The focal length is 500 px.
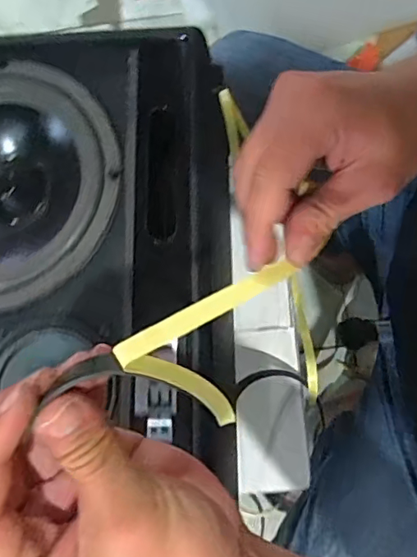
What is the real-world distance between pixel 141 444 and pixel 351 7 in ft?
3.520

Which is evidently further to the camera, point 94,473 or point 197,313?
point 197,313

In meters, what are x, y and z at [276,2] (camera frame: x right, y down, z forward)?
(0.148, -0.609, 1.012)

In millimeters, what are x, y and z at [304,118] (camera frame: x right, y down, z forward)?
(43, -73, 216)

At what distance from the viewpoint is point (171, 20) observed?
1.117m

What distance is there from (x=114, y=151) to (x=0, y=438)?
0.262m

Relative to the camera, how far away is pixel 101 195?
398 mm

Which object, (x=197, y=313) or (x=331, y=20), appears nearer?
(x=197, y=313)

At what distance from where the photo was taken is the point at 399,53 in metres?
0.994

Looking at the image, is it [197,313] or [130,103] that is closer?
[197,313]

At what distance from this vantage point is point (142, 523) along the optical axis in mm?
198

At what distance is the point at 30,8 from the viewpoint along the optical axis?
1.190 m

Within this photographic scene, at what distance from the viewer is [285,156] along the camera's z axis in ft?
0.732

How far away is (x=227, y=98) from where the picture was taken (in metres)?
0.557

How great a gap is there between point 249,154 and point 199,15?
1003 mm

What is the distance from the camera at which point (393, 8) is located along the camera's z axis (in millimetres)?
1019

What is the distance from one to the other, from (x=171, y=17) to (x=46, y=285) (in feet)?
3.107

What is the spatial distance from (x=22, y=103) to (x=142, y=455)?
30.7cm

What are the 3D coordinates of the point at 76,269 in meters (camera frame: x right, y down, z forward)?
(-0.098, -0.011, 0.398)

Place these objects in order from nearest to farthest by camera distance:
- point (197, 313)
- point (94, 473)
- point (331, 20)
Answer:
1. point (94, 473)
2. point (197, 313)
3. point (331, 20)

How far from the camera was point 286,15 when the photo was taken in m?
1.051

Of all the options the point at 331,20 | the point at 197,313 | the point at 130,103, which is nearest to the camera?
the point at 197,313

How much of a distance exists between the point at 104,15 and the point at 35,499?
3.987ft
